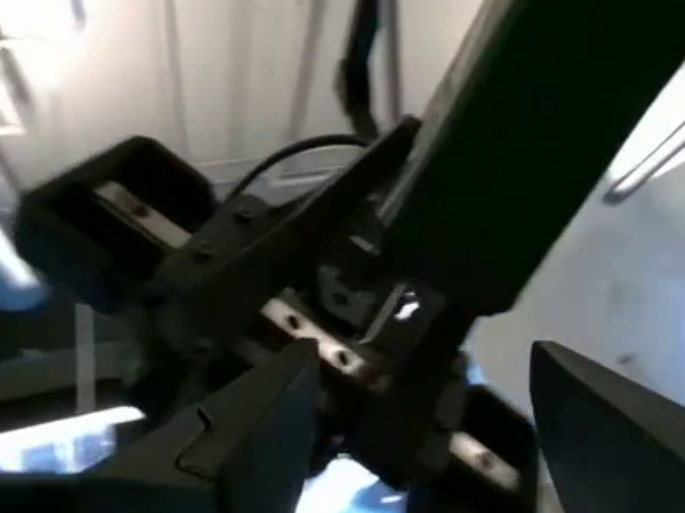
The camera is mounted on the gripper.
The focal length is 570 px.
[request] How far is the point at (x=6, y=180) away from the point at (x=4, y=2), in metres?
[reply] 1.08
[request] Pick the nearer of the point at (x=70, y=381) and the point at (x=4, y=2).
[reply] point at (x=4, y=2)
[request] Looking at this photo, what's the depth of the point at (x=210, y=431), in metres?
[reply] 0.07
